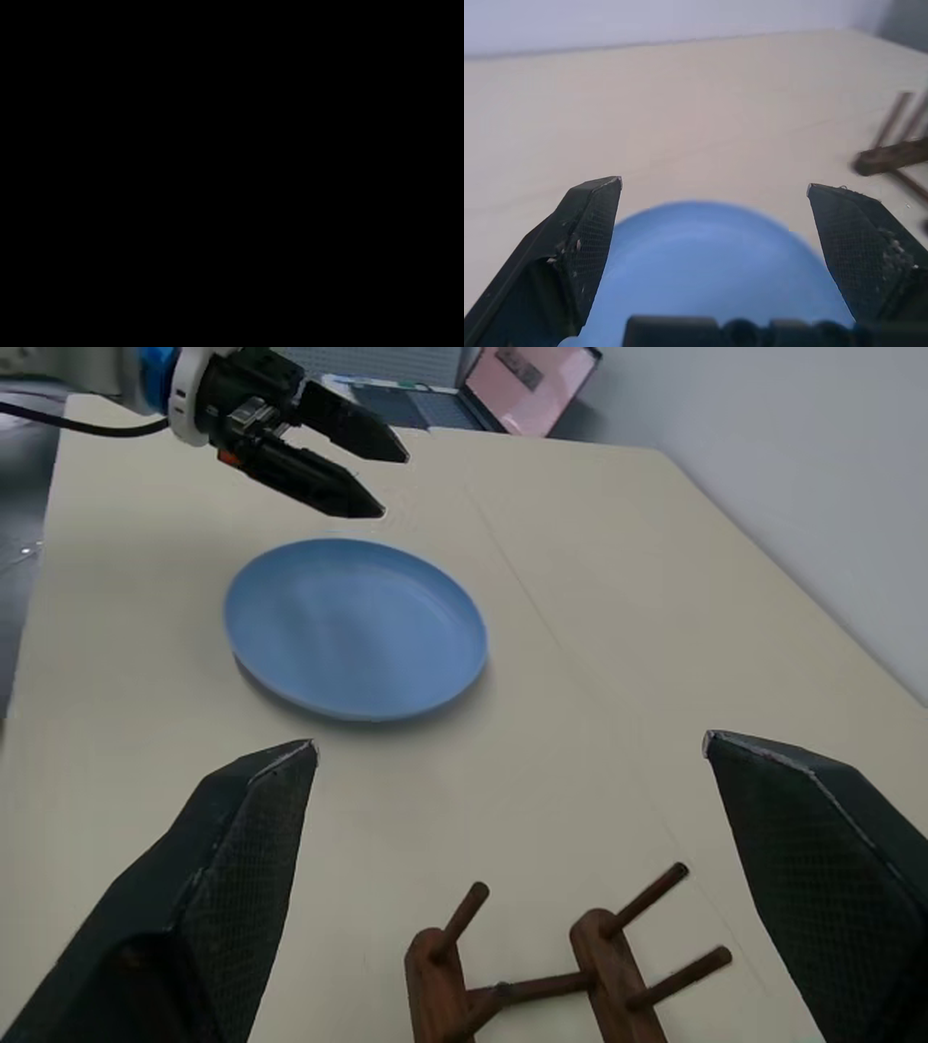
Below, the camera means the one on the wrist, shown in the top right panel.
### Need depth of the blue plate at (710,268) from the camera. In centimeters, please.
Estimated at 21.6 centimeters.

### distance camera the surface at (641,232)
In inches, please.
The depth is 8.9 inches.

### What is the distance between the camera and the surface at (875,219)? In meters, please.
Its depth is about 0.070 meters.

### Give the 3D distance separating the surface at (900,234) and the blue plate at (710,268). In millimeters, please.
Looks like 165 millimeters.

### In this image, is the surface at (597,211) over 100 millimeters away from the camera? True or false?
False.

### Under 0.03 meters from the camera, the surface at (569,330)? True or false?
False.

